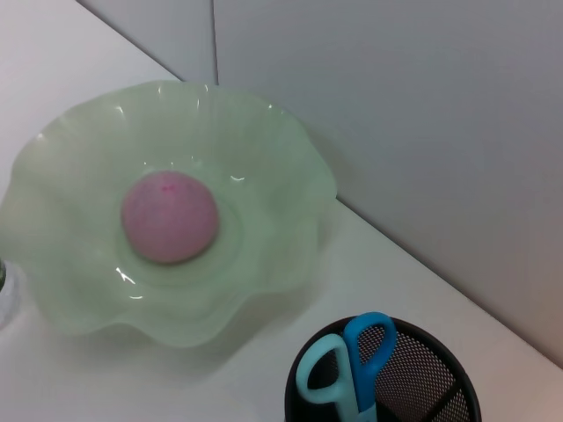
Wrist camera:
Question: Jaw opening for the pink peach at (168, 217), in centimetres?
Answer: The pink peach at (168, 217) has a width of 6.3 centimetres.

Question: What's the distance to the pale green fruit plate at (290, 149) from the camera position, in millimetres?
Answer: The pale green fruit plate at (290, 149) lies at roughly 395 millimetres from the camera.

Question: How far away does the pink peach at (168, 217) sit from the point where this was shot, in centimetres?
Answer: The pink peach at (168, 217) sits 35.1 centimetres from the camera.

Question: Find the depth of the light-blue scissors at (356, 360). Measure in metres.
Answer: In this image, the depth of the light-blue scissors at (356, 360) is roughly 0.238 metres.

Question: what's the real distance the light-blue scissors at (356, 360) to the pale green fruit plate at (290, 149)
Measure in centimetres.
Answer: Going straight from the light-blue scissors at (356, 360) to the pale green fruit plate at (290, 149) covers 19.5 centimetres.

